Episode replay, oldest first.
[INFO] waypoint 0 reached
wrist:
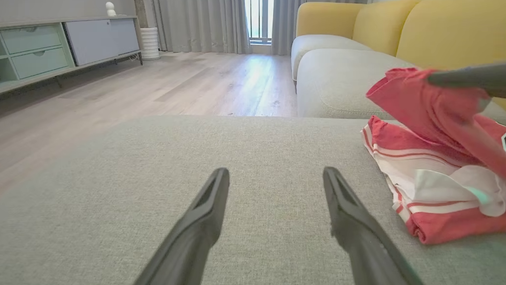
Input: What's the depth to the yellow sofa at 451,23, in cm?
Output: 93.1 centimetres
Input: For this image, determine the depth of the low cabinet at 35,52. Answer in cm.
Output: 163.2 centimetres
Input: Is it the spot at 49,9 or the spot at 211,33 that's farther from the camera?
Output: the spot at 211,33
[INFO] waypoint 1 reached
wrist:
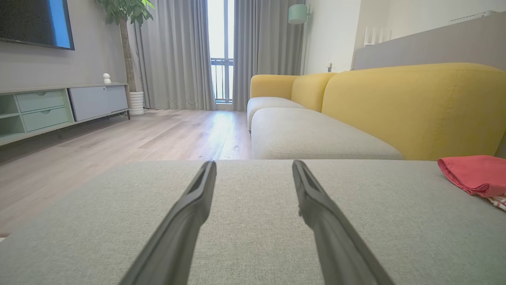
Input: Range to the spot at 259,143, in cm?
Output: 87.2 centimetres
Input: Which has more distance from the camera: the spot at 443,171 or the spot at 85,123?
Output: the spot at 85,123
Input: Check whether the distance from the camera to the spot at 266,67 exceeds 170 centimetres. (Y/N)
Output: Y
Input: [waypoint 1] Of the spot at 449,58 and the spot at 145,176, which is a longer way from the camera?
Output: the spot at 449,58
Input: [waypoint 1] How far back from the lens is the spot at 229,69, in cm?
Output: 364.6 centimetres
